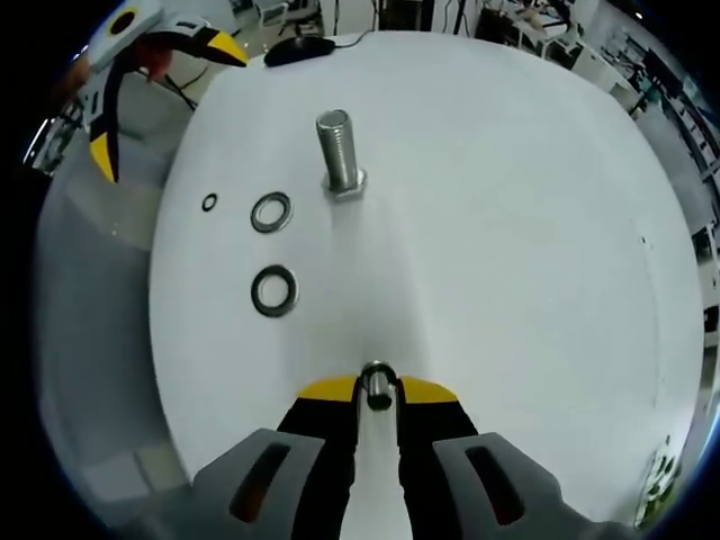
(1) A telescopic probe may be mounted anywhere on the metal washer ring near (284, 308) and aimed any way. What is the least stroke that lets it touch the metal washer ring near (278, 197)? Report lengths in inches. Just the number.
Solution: 1.0
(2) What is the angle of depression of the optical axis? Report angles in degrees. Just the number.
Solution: 74
